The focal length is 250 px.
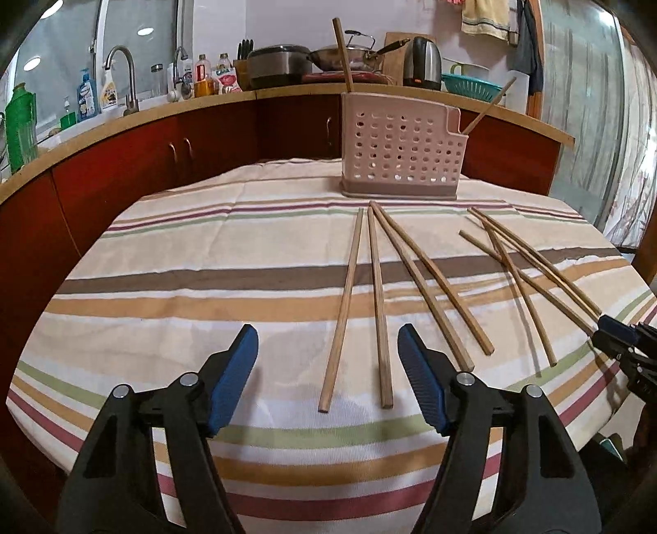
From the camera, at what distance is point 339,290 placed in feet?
0.654

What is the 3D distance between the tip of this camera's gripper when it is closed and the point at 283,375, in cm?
4.3

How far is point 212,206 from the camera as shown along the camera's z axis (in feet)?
1.077

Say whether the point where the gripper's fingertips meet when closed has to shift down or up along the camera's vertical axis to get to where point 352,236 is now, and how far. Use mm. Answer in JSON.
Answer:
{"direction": "up", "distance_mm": 64}

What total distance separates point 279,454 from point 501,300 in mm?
208

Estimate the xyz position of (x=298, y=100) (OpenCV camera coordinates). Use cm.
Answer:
(-10.9, -57.9, 75.4)

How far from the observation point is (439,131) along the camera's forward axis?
0.922 feet

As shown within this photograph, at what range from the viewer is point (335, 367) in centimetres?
14.5

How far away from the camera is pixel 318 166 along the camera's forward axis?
1.644 feet

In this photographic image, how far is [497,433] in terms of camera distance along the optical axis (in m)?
0.099

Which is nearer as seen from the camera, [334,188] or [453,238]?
[453,238]

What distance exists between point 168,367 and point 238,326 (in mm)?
60

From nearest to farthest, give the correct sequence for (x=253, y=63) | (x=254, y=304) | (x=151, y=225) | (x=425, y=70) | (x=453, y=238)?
(x=254, y=304) < (x=453, y=238) < (x=151, y=225) < (x=425, y=70) < (x=253, y=63)

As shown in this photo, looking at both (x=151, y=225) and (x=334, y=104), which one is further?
(x=334, y=104)

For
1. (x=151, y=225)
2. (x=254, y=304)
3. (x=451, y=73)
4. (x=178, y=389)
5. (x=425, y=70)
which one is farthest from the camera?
(x=451, y=73)

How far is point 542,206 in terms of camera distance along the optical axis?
381 mm

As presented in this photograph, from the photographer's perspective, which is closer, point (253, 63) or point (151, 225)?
point (151, 225)

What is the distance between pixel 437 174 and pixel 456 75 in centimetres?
77.1

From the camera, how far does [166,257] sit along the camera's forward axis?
233mm

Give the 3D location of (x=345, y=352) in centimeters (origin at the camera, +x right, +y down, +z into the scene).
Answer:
(1.1, 5.6, 15.5)

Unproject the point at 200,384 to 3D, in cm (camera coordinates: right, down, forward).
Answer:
(-4.2, 3.9, 6.9)

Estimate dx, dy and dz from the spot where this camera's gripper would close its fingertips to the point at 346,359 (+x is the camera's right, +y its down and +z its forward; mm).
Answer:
(11, 24, 20)

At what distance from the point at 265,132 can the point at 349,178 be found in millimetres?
746

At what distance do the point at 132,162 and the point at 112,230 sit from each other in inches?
13.02

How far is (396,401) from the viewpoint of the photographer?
126mm

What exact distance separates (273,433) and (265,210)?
0.260m

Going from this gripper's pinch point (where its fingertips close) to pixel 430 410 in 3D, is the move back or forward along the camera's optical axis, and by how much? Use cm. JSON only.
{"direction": "back", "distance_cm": 6.0}
